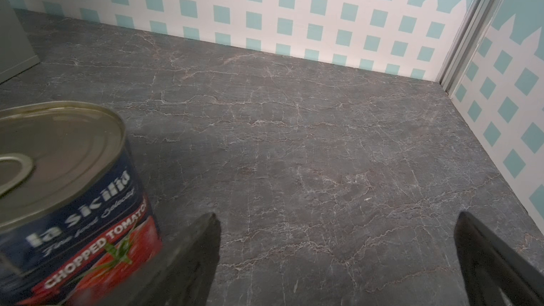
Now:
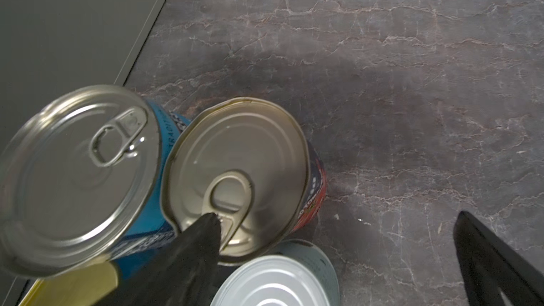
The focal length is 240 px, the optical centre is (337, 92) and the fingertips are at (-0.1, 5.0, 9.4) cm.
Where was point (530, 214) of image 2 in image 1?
[380, 252]
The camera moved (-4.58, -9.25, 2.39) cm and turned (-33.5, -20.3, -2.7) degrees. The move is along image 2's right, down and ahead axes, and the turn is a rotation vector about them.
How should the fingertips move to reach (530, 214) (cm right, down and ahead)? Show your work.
Match in image 1: (380, 252)
Lens distortion: small
With the camera's turn undone = (380, 252) rotated by (33.5, 20.3, 2.7) degrees = (458, 103)
Disparity in y = 103 − 214 = -111 px
Pixels from centre = 103 − 92 = 11 px
Depth = (focal length × move down − pixels from centre × move ahead) ÷ disparity = (240 × (-9.25) − 11 × 2.39) ÷ (-111) = (-2220 − 26.29) ÷ (-111) = -2246.29 ÷ (-111) = 20.2 cm
Right of the camera ≈ 16.3 cm
Down from the camera ≈ 9.7 cm
From the fingertips = (right, down, depth) − fingertips = (16.3, 9.7, 20.2) − (-0.1, 5.0, 9.4) = (16.4, 4.7, 10.8) cm
Between the fingers? no
